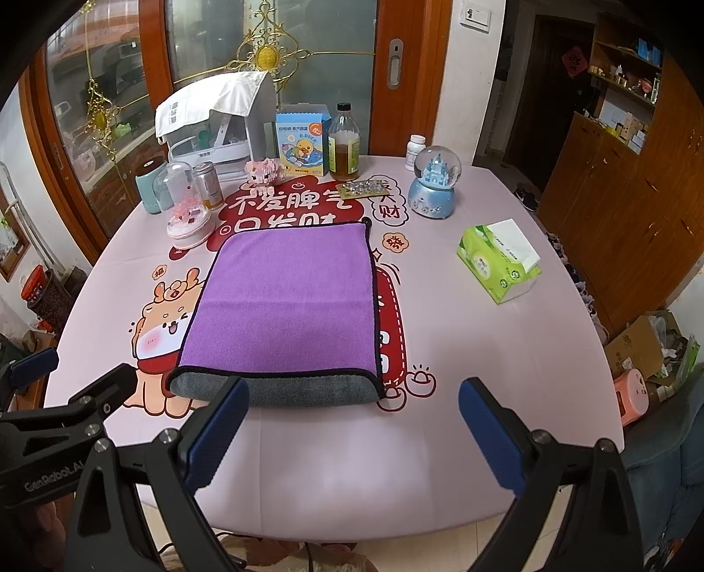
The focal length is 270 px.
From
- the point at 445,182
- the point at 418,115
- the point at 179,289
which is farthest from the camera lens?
the point at 418,115

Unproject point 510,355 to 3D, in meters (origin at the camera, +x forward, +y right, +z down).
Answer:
(0.360, 0.243, 0.082)

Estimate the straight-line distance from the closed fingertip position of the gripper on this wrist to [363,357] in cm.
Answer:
22.7

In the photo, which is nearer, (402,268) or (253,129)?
(402,268)

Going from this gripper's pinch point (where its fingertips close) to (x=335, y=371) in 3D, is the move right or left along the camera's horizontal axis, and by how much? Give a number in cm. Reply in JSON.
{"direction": "left", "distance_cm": 2.3}

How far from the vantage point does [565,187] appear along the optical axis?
1474 millimetres

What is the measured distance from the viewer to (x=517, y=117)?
2147 millimetres

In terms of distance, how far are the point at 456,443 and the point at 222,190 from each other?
0.746 m

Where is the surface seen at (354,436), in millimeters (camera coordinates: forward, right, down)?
(294, 1, 160)

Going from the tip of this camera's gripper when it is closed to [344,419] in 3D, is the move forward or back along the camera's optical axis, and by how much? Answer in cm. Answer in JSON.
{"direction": "forward", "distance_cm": 17.7}

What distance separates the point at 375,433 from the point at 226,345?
0.774 feet

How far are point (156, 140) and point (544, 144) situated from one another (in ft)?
11.694

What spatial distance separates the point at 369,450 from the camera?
11.18 inches

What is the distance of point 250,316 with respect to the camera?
15.08 inches

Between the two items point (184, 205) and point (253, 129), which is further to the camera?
point (253, 129)

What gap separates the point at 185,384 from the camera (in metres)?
0.295

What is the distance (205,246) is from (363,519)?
1.767 ft

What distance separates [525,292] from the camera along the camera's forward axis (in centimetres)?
43.5

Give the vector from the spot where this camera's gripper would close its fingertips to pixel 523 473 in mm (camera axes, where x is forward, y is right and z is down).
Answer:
(-73, 50, 15)

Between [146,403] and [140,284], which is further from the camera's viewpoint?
[140,284]

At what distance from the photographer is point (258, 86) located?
46.2 centimetres

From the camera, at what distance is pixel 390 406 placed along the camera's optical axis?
31.7 cm

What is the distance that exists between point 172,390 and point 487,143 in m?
3.643

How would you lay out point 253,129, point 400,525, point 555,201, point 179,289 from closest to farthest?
point 400,525 → point 179,289 → point 253,129 → point 555,201

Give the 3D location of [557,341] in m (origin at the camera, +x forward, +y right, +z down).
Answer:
(0.375, 0.364, 0.070)

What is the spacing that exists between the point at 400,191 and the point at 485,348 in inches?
16.73

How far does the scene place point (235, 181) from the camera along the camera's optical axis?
2.086 ft
